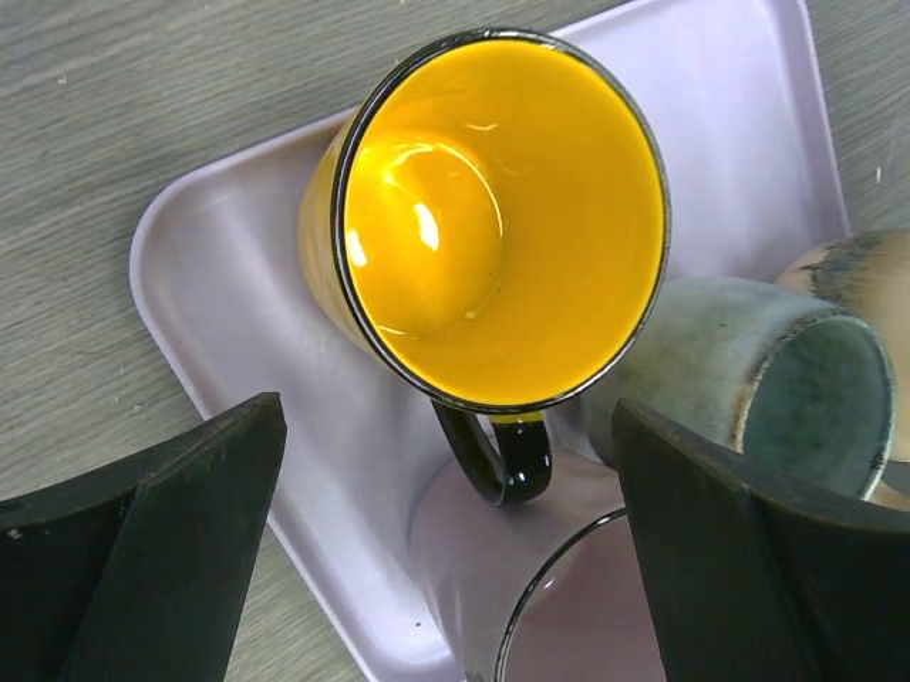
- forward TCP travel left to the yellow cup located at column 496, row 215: 85 mm
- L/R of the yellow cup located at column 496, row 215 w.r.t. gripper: right
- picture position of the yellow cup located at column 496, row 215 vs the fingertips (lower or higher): higher
